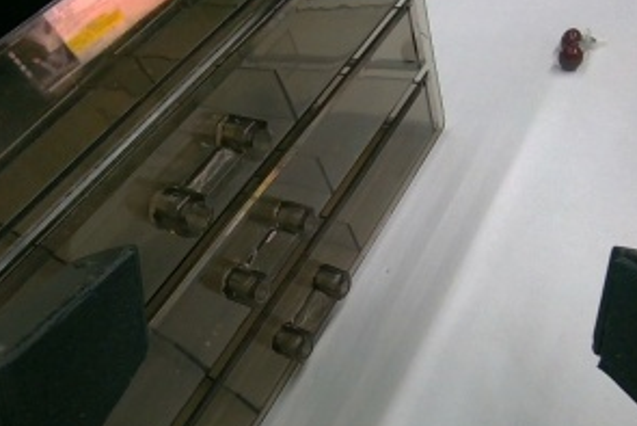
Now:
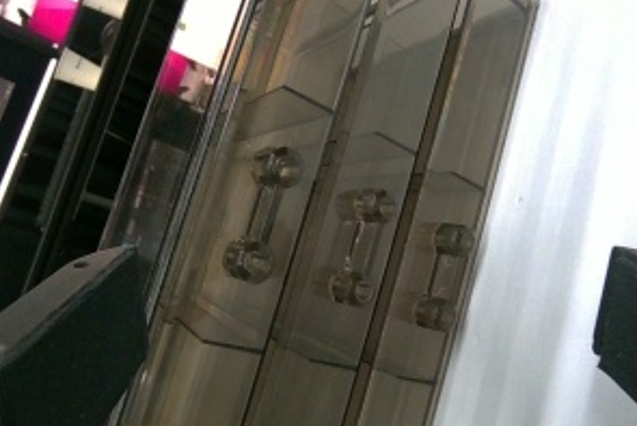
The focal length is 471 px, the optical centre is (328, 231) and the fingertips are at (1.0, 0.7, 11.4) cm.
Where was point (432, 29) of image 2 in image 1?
[380, 106]
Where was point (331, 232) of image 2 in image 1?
[238, 229]
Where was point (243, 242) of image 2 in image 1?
[185, 191]
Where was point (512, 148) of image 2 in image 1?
[391, 230]
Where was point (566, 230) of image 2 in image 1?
[421, 309]
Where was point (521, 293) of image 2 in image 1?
[369, 349]
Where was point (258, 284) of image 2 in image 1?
[184, 237]
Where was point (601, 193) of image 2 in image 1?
[455, 288]
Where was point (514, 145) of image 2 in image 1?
[393, 229]
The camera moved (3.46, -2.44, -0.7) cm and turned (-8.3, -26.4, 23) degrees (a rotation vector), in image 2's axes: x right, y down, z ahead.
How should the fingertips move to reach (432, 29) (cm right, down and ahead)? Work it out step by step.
Same point in image 1: (380, 106)
Lens distortion: small
With the camera's turn undone = (380, 106) rotated by (8.3, 26.4, -23) degrees = (548, -58)
Disparity in x = 548 - 432 = 116 px
Pixels from centre = 548 - 328 = 220 px
Depth = (focal length × move right - pixels from centre × move ahead) / disparity = (471 × 3.46 - 220 × (-0.7)) / 116 = (1629.66 - (-154)) / 116 = 1783.66 / 116 = 15.4 cm
Right of the camera = (x - centre x) × depth / focal length = (432 - 328) × 15.4 / 471 = 3.4 cm
Down from the camera = (y - centre y) × depth / focal length = (29 - 231) × 15.4 / 471 = -6.6 cm
Offset = (right, down, depth) - fingertips = (3.4, -6.6, 15.4) - (1.0, 0.7, 11.4) = (2.4, -7.3, 4.0) cm
Between the fingers? no
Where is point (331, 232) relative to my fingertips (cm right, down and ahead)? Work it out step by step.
Same point in image 1: (238, 229)
Lens distortion: small
With the camera's turn undone = (238, 229) rotated by (8.3, 26.4, -23) degrees = (446, 152)
Disparity in x = 446 - 331 = 115 px
Pixels from centre = 446 - 328 = 118 px
Depth = (focal length × move right - pixels from centre × move ahead) / disparity = (471 × 3.46 - 118 × (-0.7)) / 115 = (1629.66 - (-82.6)) / 115 = 1712.26 / 115 = 14.9 cm
Right of the camera = (x - centre x) × depth / focal length = (331 - 328) × 14.9 / 471 = 0.1 cm
Down from the camera = (y - centre y) × depth / focal length = (232 - 231) × 14.9 / 471 = 0.0 cm
Offset = (right, down, depth) - fingertips = (0.1, 0.0, 14.9) - (1.0, 0.7, 11.4) = (-0.9, -0.7, 3.5) cm
Between the fingers? no
